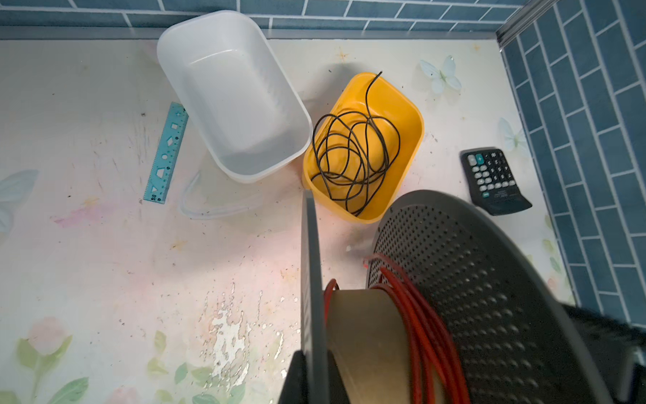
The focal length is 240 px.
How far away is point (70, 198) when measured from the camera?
0.336m

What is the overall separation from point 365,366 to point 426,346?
0.027 metres

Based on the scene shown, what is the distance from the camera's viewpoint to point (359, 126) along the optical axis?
50.2 cm

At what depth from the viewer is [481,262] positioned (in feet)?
0.286

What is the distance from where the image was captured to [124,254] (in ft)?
1.120

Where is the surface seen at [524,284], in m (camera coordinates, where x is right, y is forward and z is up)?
(0.058, 0.071, -0.022)

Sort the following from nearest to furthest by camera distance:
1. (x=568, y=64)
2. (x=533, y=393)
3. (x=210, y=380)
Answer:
1. (x=533, y=393)
2. (x=210, y=380)
3. (x=568, y=64)

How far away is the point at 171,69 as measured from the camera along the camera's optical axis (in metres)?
0.369

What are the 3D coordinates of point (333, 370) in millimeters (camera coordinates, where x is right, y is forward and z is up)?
(3, 66, -45)

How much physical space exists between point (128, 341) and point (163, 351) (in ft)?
0.163

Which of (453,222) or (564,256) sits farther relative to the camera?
(564,256)

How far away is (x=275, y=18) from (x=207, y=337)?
21.84 inches

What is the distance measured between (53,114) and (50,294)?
246 millimetres

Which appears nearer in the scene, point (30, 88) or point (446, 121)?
point (30, 88)

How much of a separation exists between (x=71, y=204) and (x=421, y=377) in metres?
0.477

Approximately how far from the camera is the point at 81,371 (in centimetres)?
29.8

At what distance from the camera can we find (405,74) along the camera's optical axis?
57.2cm

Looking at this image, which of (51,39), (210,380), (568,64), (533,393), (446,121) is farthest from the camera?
(568,64)

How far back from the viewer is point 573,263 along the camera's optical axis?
64.9 cm

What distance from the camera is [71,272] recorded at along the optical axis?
31.8 centimetres

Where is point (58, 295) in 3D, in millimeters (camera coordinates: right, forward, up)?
(-368, 308, -120)

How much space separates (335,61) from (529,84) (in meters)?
0.554

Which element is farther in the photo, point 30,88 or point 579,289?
point 579,289
